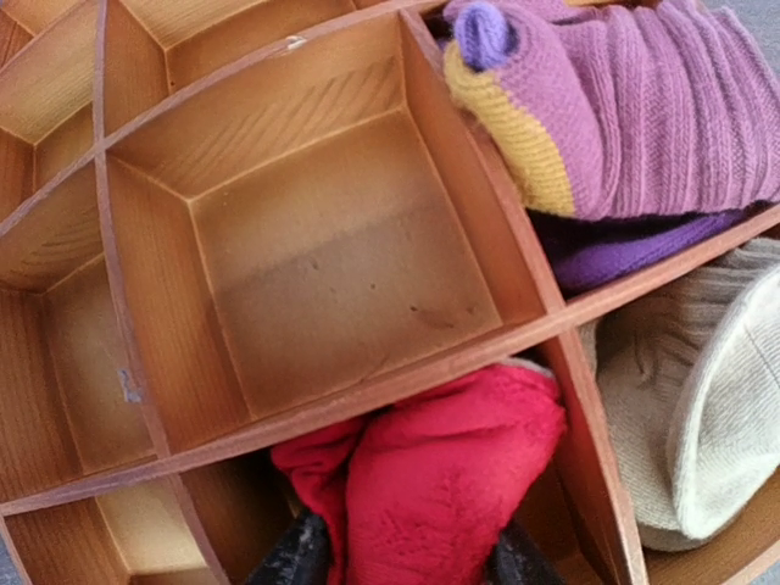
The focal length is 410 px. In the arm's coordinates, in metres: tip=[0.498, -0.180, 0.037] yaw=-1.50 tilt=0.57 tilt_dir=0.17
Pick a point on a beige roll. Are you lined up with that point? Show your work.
Beige roll: pixel (708, 402)
Where the gripper would land: (404, 513)
Offset right in the picture ≈ 0.067 m
Offset up in the picture ≈ 0.028 m
Picture right, in the arm's axes = (cos(yaw), sin(yaw)) = (cos(-1.50), sin(-1.50)) = (0.071, -0.997)
Picture up, in the arm's axes = (-sin(yaw), cos(yaw)) = (0.997, 0.071)
Move = offset right × picture right + offset up × picture up = 0.067 × (0.071, -0.997) + 0.028 × (0.997, 0.071) = (0.033, -0.065) m
Target = tip + move = (0.498, -0.180) + (0.033, -0.065) = (0.531, -0.245) m
Length of the move = √(0.033² + (-0.065)²) = 0.073 m
Lined up (within 0.02 m)? 0.073 ≥ 0.02, so no
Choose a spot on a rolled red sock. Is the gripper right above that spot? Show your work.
Rolled red sock: pixel (439, 474)
Where the gripper would land: (404, 513)
Offset right in the picture ≈ 0.008 m
Offset up in the picture ≈ 0.017 m
Picture right, in the arm's axes = (cos(yaw), sin(yaw)) = (cos(-1.50), sin(-1.50)) = (0.071, -0.997)
Picture up, in the arm's axes = (-sin(yaw), cos(yaw)) = (0.997, 0.071)
Move = offset right × picture right + offset up × picture up = 0.008 × (0.071, -0.997) + 0.017 × (0.997, 0.071) = (0.018, -0.007) m
Target = tip + move = (0.498, -0.180) + (0.018, -0.007) = (0.516, -0.187) m
Length of the move = √(0.018² + (-0.007)²) = 0.019 m
Lined up (within 0.02 m)? 0.019 < 0.02, so yes
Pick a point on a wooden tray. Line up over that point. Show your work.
Wooden tray: pixel (366, 396)
Where the gripper would land: (404, 513)
Offset right in the picture ≈ -0.005 m
Offset up in the picture ≈ 0.032 m
Picture right, in the arm's axes = (cos(yaw), sin(yaw)) = (cos(-1.50), sin(-1.50)) = (0.071, -0.997)
Picture up, in the arm's axes = (-sin(yaw), cos(yaw)) = (0.997, 0.071)
Move = offset right × picture right + offset up × picture up = -0.005 × (0.071, -0.997) + 0.032 × (0.997, 0.071) = (0.032, 0.007) m
Target = tip + move = (0.498, -0.180) + (0.032, 0.007) = (0.530, -0.173) m
Length of the move = √(0.032² + 0.007²) = 0.033 m
Lined up already (within 0.02 m)? 0.033 ≥ 0.02, so no
